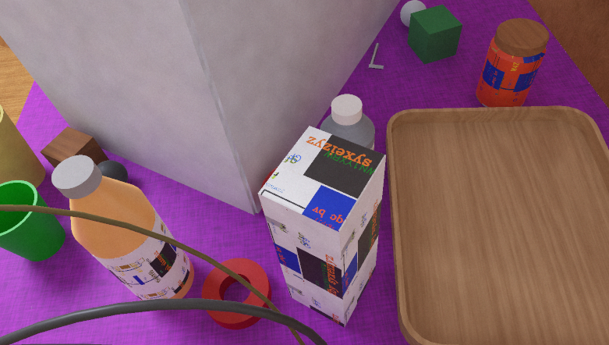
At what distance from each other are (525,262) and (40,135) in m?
0.631

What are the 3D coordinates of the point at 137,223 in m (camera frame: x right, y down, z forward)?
(-0.132, 0.040, 0.345)

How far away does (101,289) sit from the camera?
1.513ft

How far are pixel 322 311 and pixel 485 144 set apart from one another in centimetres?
28.3

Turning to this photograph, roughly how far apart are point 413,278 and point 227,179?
0.708 feet

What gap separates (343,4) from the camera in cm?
51.5

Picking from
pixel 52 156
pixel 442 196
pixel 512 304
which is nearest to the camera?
pixel 512 304

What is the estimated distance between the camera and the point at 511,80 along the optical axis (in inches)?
20.05

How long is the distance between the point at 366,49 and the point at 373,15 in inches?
1.98

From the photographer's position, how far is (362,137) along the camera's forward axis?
0.432 meters

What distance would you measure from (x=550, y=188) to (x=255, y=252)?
13.10 inches

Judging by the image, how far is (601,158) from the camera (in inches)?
19.09

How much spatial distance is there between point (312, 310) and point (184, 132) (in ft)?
0.704

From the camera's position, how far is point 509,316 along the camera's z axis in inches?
15.97

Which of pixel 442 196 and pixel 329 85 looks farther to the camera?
pixel 329 85

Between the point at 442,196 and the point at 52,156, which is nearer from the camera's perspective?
the point at 442,196

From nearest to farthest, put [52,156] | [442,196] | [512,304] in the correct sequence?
1. [512,304]
2. [442,196]
3. [52,156]

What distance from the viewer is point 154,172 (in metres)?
0.550

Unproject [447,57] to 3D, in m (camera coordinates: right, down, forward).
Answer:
(0.206, -0.166, 0.628)

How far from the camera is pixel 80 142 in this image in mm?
530

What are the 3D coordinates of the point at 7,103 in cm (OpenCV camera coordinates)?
(-142.3, -33.1, 207.1)

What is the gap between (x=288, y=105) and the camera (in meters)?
0.476
